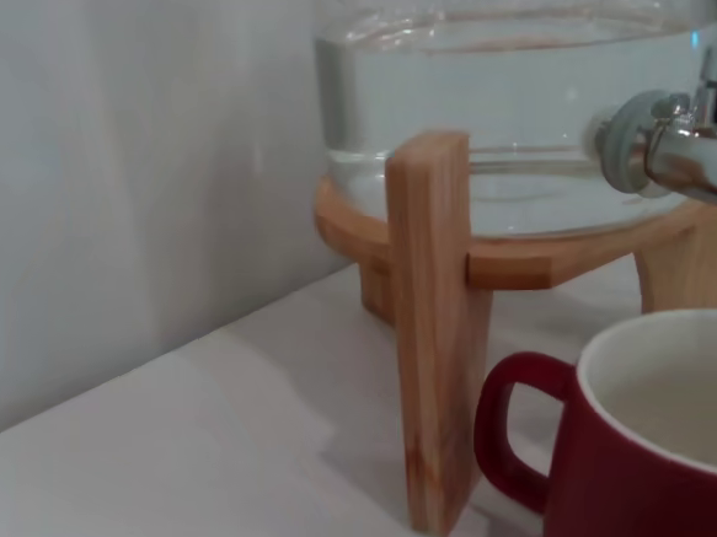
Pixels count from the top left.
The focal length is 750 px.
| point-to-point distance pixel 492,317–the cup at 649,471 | 9 inches |
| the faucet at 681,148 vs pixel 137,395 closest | the faucet at 681,148 |
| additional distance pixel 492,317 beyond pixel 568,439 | 8 inches |
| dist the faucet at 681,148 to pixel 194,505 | 9 inches |
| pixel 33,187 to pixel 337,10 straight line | 8 inches |
